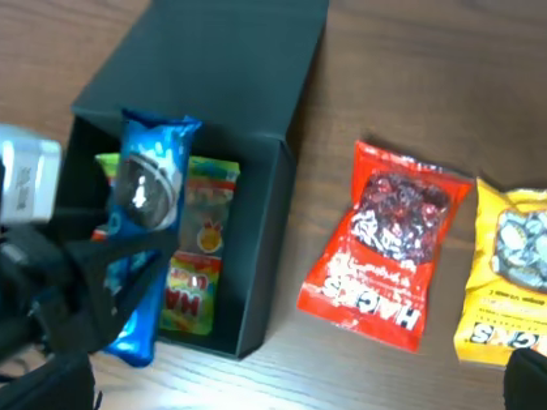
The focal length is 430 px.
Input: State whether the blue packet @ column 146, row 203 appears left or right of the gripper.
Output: left
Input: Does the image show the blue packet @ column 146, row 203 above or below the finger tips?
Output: above
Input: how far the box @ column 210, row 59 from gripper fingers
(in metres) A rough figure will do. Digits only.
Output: 0.38
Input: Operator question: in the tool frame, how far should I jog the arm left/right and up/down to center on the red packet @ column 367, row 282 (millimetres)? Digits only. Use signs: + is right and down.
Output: 65, 129
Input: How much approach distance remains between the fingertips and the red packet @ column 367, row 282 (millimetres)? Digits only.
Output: 252
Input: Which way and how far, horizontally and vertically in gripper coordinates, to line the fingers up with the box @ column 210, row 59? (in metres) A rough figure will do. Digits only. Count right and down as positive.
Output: -0.08, -0.05
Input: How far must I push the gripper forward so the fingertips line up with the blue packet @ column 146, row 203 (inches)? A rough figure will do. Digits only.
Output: 7
